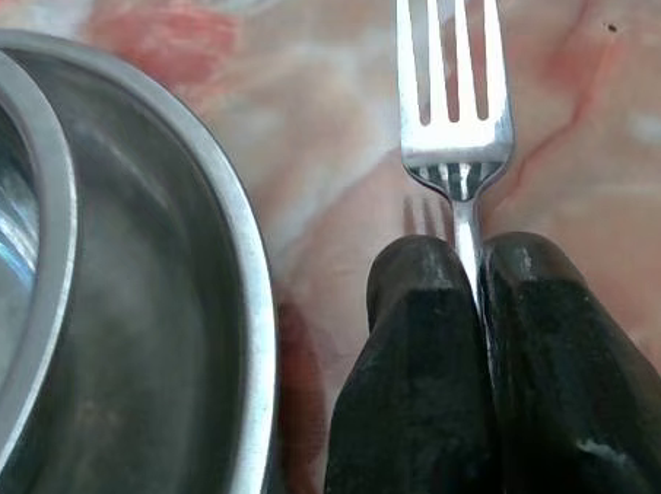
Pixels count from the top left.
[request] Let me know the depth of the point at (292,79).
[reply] 6.9 in
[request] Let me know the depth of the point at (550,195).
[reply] 5.6 in
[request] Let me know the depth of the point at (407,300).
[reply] 3.0 in
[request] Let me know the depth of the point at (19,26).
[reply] 8.0 in
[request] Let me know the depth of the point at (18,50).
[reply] 5.8 in
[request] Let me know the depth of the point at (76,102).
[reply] 5.7 in
